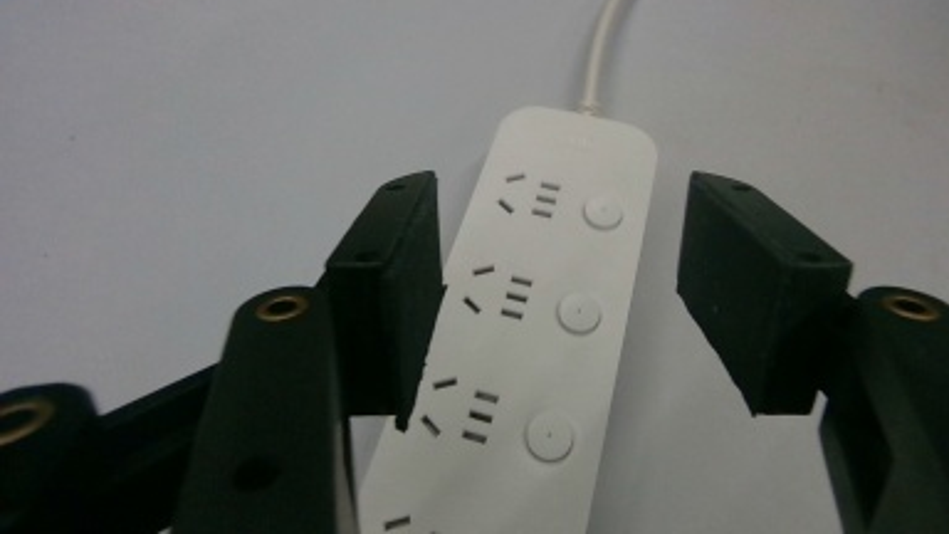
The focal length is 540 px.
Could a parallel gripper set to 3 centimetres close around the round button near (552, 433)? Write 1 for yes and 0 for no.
1

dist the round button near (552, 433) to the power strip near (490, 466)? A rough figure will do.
Approx. 2 centimetres

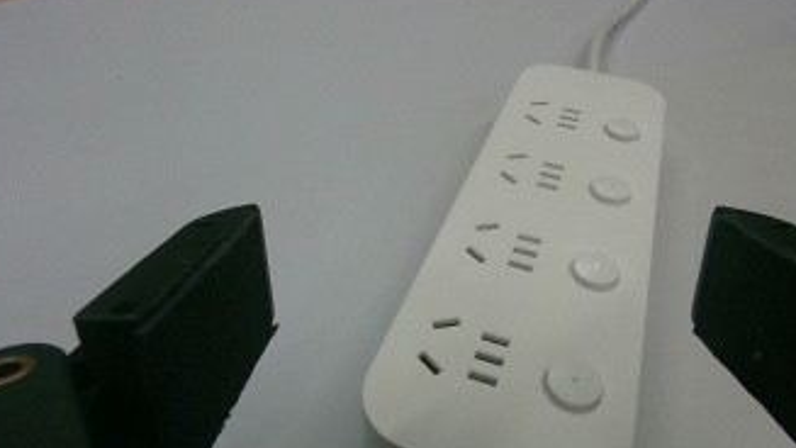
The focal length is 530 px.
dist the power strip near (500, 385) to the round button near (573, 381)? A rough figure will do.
Approx. 2 centimetres

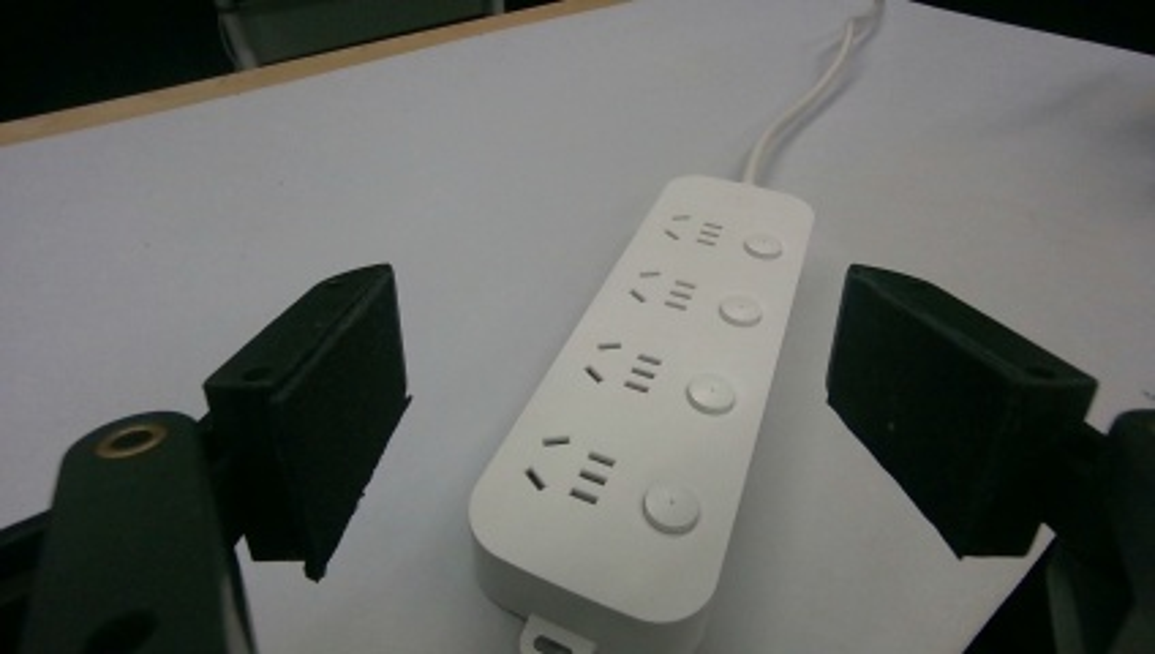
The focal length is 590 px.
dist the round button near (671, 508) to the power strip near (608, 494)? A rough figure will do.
Approx. 2 centimetres

